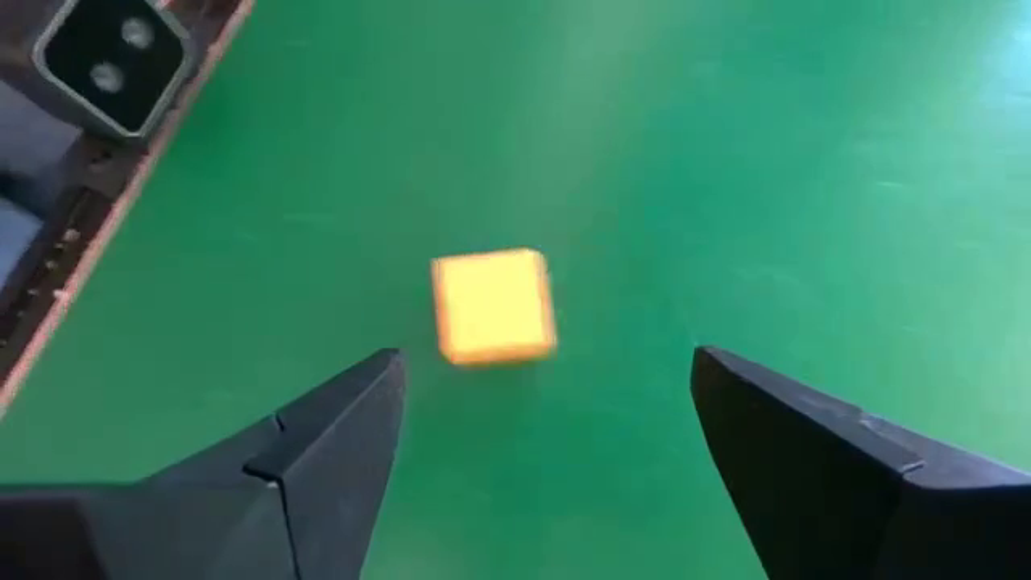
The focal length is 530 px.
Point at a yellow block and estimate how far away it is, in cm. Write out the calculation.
Position in the image: (495, 303)
Edges: (436, 315), (551, 301)
Span in the image = sqrt((551 - 436)^2 + (315 - 301)^2) = 116 px
Physical span ≈ 3.3 cm
Distance from the camera = focal length * physical span / span in the image = 530 * 3.3 / 116 = 15.1 cm
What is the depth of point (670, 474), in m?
0.172
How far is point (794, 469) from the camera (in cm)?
7.8
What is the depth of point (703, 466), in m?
0.174
